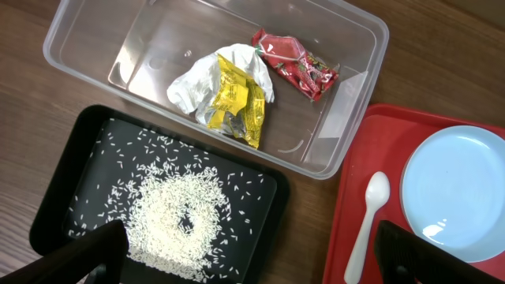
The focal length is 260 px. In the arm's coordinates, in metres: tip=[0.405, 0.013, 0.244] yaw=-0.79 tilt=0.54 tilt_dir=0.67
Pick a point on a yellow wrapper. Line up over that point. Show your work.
Yellow wrapper: pixel (240, 99)
Where the gripper would land: (240, 181)
Offset right in the image ~ -0.001 m
Offset up in the image ~ 0.100 m
Image right, in the arm's axes = (cos(yaw), sin(yaw)) = (cos(-0.79), sin(-0.79)) = (0.704, -0.710)
Image up, in the arm's axes = (-sin(yaw), cos(yaw)) = (0.710, 0.704)
Move = offset right * image right + offset up * image up = -0.001 * (0.704, -0.710) + 0.100 * (0.710, 0.704) = (0.070, 0.071) m
Goal = tip + move = (0.405, 0.013) + (0.070, 0.071) = (0.475, 0.084) m
Distance to move = sqrt(0.070**2 + 0.071**2) = 0.100 m
Lined up already (within 0.02 m)? 0.100 >= 0.02, so no
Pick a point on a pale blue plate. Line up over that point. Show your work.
Pale blue plate: pixel (457, 189)
Where the gripper would land: (240, 181)
Offset right in the image ~ 0.311 m
Offset up in the image ~ -0.013 m
Image right, in the arm's axes = (cos(yaw), sin(yaw)) = (cos(-0.79), sin(-0.79)) = (0.704, -0.710)
Image up, in the arm's axes = (-sin(yaw), cos(yaw)) = (0.710, 0.704)
Move = offset right * image right + offset up * image up = 0.311 * (0.704, -0.710) + (-0.013) * (0.710, 0.704) = (0.210, -0.230) m
Goal = tip + move = (0.405, 0.013) + (0.210, -0.230) = (0.615, -0.217) m
Distance to move = sqrt(0.210**2 + (-0.230)**2) = 0.311 m
Lined up already (within 0.02 m)? 0.311 >= 0.02, so no
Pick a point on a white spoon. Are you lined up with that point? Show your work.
White spoon: pixel (364, 221)
Where the gripper would land: (240, 181)
Offset right in the image ~ 0.171 m
Offset up in the image ~ -0.054 m
Image right, in the arm's axes = (cos(yaw), sin(yaw)) = (cos(-0.79), sin(-0.79)) = (0.704, -0.710)
Image up, in the arm's axes = (-sin(yaw), cos(yaw)) = (0.710, 0.704)
Move = offset right * image right + offset up * image up = 0.171 * (0.704, -0.710) + (-0.054) * (0.710, 0.704) = (0.082, -0.159) m
Goal = tip + move = (0.405, 0.013) + (0.082, -0.159) = (0.487, -0.146) m
Distance to move = sqrt(0.082**2 + (-0.159)**2) = 0.179 m
Lined up (within 0.02 m)? 0.179 >= 0.02, so no
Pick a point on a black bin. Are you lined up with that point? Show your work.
Black bin: pixel (87, 150)
Where the gripper would land: (240, 181)
Offset right in the image ~ -0.197 m
Offset up in the image ~ 0.040 m
Image right, in the arm's axes = (cos(yaw), sin(yaw)) = (cos(-0.79), sin(-0.79)) = (0.704, -0.710)
Image up, in the arm's axes = (-sin(yaw), cos(yaw)) = (0.710, 0.704)
Move = offset right * image right + offset up * image up = -0.197 * (0.704, -0.710) + 0.040 * (0.710, 0.704) = (-0.110, 0.168) m
Goal = tip + move = (0.405, 0.013) + (-0.110, 0.168) = (0.295, 0.181) m
Distance to move = sqrt((-0.110)**2 + 0.168**2) = 0.201 m
Lined up (within 0.02 m)? 0.201 >= 0.02, so no
